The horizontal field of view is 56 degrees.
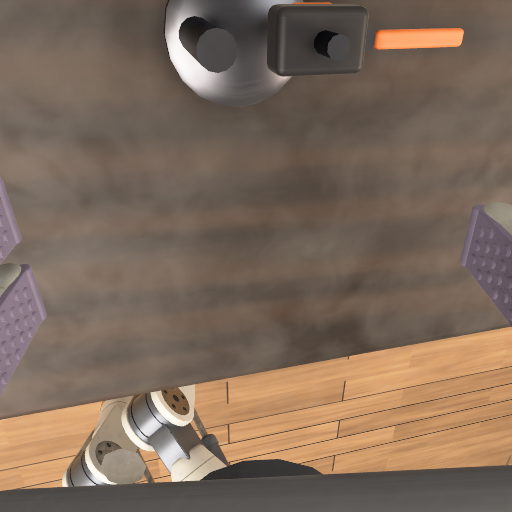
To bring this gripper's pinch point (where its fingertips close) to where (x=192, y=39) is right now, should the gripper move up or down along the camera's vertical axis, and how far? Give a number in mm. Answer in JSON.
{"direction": "up", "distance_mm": 82}

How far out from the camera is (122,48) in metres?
0.23

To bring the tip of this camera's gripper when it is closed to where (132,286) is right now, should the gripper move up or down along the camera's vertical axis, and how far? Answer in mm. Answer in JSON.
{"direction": "down", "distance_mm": 23}

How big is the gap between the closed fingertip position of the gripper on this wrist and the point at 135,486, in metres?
0.11

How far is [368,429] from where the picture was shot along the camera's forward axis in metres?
1.68

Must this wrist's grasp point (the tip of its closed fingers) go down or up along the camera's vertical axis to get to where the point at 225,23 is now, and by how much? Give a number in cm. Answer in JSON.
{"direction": "up", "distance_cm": 10.7}

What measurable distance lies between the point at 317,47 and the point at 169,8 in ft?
0.24

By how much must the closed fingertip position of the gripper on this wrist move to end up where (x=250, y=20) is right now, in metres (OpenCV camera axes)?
(0.000, -0.110, 0.100)

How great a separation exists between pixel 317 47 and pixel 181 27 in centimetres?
6.5

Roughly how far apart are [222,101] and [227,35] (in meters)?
0.07

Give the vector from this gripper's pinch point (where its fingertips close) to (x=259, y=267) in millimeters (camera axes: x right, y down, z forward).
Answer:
(5, 12, 186)

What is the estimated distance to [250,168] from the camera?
282 mm

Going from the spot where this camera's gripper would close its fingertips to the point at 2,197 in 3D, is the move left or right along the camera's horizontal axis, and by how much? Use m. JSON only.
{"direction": "left", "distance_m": 0.061}

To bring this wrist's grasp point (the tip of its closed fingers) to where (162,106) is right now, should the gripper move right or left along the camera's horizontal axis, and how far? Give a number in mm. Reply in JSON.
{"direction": "left", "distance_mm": 47}

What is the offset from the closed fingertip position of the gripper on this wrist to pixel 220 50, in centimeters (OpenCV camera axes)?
(-1.1, -7.5, 5.2)

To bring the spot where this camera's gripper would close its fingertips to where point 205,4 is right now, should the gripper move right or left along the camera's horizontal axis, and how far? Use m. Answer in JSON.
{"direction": "left", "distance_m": 0.021}

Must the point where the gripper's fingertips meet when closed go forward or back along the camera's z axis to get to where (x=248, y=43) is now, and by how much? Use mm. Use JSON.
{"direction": "forward", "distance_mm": 105}

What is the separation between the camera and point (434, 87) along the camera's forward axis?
0.939 ft

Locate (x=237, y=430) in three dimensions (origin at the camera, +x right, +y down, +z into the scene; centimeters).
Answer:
(-5.8, 54.5, 150.8)

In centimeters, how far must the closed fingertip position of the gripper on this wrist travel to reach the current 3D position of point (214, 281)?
18.5
